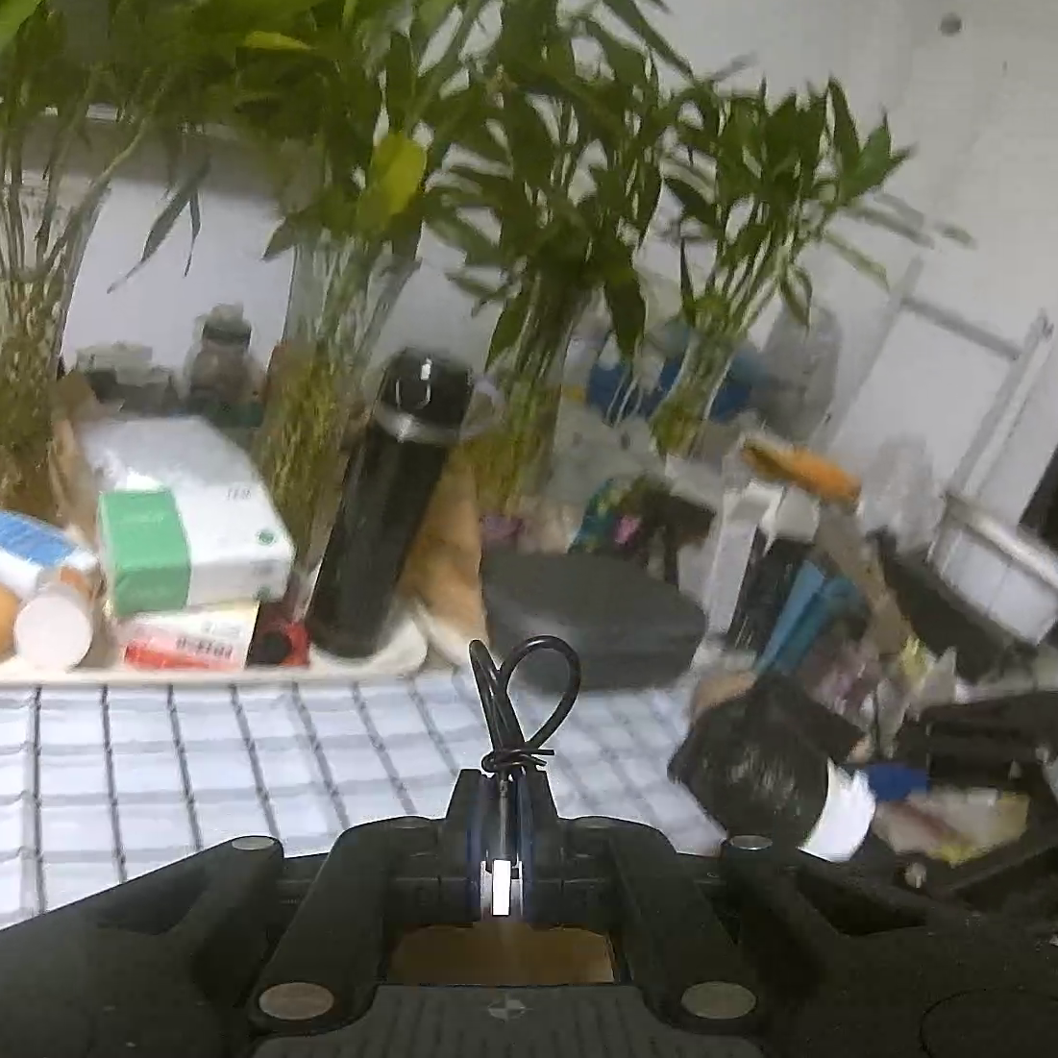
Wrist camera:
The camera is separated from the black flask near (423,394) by 445 millimetres.
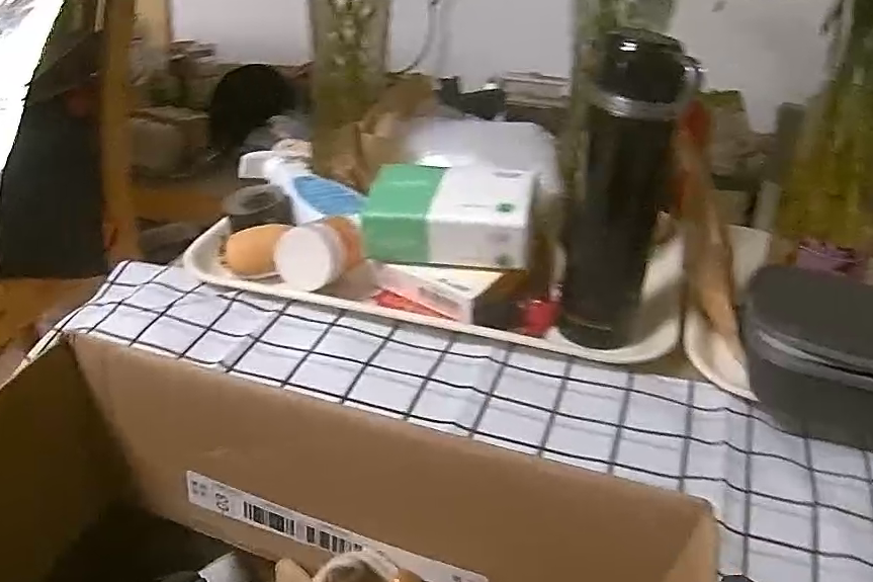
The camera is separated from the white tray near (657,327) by 596 millimetres.
